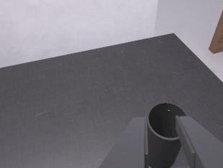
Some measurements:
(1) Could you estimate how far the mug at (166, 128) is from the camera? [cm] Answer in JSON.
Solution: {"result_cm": 35.2}
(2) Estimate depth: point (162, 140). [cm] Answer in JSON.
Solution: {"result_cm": 26.3}
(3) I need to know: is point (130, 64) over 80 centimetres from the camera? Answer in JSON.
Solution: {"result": false}
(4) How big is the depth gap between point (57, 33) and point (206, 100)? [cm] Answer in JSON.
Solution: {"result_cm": 27.3}
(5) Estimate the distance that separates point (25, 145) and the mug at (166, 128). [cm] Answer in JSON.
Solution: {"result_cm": 26.8}
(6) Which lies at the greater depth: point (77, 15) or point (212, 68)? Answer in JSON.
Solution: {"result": "point (212, 68)"}
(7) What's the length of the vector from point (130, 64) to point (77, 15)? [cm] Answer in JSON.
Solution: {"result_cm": 29.0}
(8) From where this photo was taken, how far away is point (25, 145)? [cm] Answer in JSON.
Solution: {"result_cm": 40.2}
